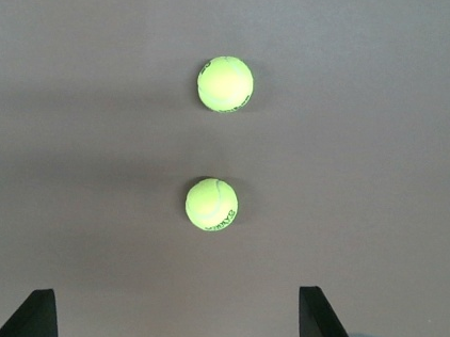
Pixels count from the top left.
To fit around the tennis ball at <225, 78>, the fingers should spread 6.6 centimeters.
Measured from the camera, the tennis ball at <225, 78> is 47.8 centimeters away.
